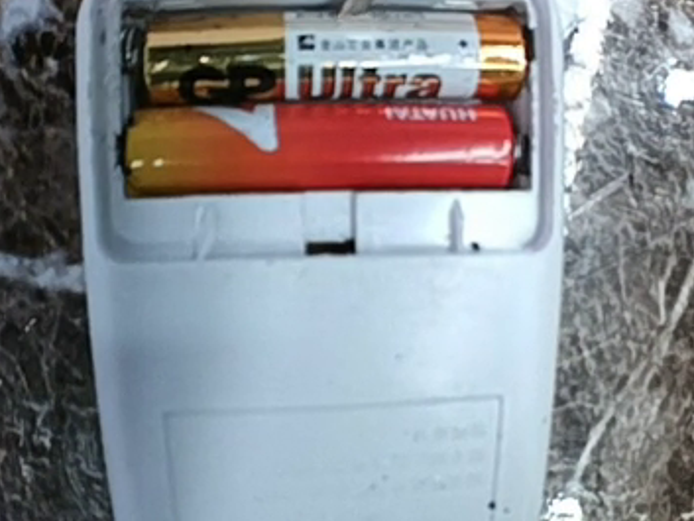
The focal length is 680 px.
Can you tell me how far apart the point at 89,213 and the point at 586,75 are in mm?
65

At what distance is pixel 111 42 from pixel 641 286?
77 mm

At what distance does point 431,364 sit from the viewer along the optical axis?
73mm

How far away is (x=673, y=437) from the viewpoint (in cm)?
9.4

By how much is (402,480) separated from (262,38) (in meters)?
0.052

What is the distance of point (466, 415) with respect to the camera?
2.93 inches

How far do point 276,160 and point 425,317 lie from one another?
23mm

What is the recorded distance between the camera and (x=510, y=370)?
0.245ft

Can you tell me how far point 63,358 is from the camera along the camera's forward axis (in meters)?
0.088

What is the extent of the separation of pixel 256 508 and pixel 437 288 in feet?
0.106

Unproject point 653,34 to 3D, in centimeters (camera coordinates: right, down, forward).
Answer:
(4.3, -3.2, 8.5)

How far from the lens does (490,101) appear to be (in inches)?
3.01

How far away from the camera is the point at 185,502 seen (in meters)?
0.072

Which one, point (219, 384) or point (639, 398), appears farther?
point (639, 398)

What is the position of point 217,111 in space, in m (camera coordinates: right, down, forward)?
(-0.014, -0.016, 0.071)

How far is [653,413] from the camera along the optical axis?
0.094m

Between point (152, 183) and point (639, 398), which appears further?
point (639, 398)

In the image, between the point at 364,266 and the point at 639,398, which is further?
the point at 639,398

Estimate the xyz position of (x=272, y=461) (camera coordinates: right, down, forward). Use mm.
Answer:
(-8, 22, 72)

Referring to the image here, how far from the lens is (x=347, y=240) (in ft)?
0.240
